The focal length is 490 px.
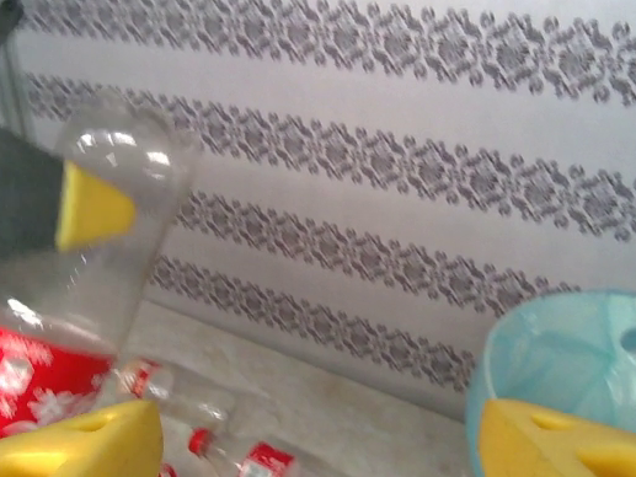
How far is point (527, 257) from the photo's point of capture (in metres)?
0.553

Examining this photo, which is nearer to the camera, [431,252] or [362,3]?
[362,3]

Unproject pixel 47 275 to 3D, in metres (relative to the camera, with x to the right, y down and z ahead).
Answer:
(-0.120, 0.017, 0.214)

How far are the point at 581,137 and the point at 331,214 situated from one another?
0.991ft

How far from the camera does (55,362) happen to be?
0.205 m

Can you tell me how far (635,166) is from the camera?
1.546 ft

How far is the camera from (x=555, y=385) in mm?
419

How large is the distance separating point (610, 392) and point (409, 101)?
0.350 m

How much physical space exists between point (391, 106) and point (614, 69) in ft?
0.719

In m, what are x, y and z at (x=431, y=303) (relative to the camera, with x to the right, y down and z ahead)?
(0.148, 0.084, 0.630)

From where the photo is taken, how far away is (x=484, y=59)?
0.493m

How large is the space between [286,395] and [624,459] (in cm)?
65.3

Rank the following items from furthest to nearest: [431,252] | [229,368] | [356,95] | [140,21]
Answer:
[229,368] → [140,21] → [431,252] → [356,95]

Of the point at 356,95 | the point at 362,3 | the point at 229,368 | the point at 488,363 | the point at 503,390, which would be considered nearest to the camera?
the point at 488,363

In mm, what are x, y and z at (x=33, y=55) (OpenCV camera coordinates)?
(-449, -289, 758)

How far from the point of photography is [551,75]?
0.472 metres

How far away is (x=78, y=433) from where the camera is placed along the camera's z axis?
0.076 meters

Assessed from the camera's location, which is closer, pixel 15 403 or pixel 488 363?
pixel 15 403

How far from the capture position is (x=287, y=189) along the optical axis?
25.87 inches

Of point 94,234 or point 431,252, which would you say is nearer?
point 94,234

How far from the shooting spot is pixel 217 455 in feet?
1.893

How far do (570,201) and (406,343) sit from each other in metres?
0.285

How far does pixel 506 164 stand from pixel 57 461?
0.527 m
